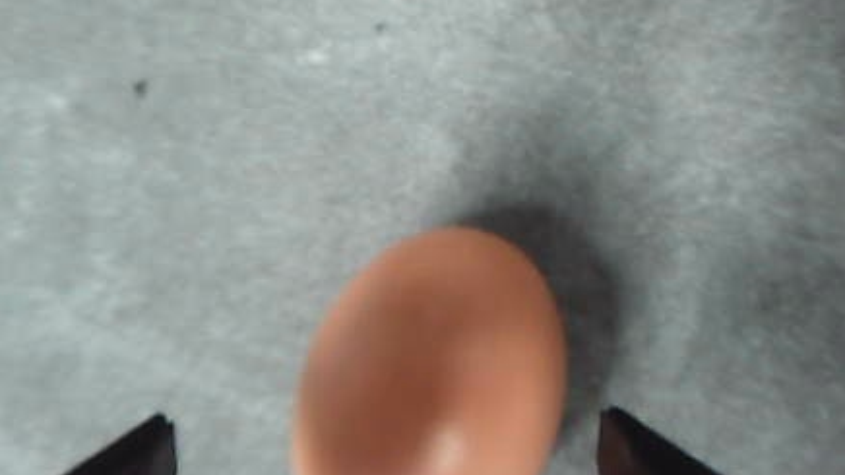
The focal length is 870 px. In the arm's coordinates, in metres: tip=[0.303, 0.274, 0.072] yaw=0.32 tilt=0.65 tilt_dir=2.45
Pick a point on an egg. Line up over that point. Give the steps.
Egg: pixel (429, 408)
Going straight down, the gripper lands at: (417, 435)
Gap right in the image ≈ 0.001 m
Gap up in the image ≈ 0.004 m
Image right, in the arm's axes = (cos(yaw), sin(yaw)) = (cos(0.32), sin(0.32)) = (0.949, 0.315)
Image up, in the arm's axes = (-sin(yaw), cos(yaw)) = (-0.315, 0.949)
Move = gap right · image right + gap up · image up = 0.001 · (0.949, 0.315) + 0.004 · (-0.315, 0.949) = (0.000, 0.004) m
Target = tip + move = (0.303, 0.274) + (0.000, 0.004) = (0.303, 0.278) m
Length of the move = √(0.000² + 0.004²) = 0.004 m
Lined up to begin with (within 0.02 m)? 0.004 < 0.02, so yes
